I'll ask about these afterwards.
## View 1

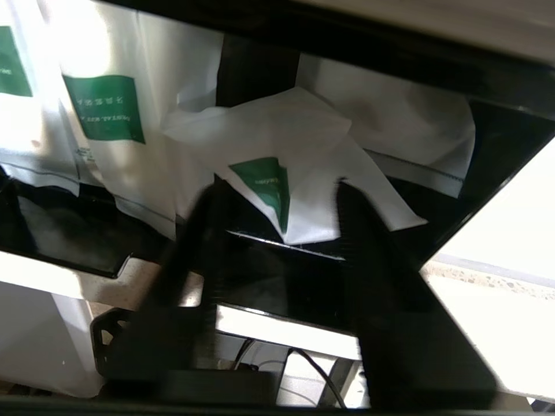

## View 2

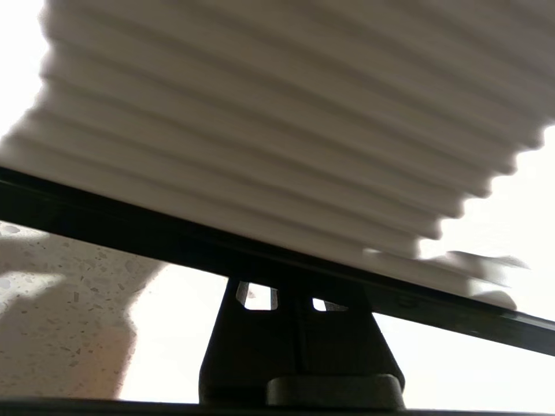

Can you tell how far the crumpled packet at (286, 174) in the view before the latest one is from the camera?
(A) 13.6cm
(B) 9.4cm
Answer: (A)
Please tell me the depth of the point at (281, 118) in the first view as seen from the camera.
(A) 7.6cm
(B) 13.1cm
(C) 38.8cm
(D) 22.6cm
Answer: (B)
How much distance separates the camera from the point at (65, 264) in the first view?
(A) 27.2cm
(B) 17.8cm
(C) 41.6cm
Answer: (B)
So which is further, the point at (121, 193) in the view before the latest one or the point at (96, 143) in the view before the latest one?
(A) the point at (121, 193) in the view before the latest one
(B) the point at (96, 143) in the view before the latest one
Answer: (A)
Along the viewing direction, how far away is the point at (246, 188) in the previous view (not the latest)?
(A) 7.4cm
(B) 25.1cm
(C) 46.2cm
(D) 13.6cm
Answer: (D)
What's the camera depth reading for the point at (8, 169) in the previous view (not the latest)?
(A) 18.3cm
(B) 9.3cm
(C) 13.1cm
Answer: (A)
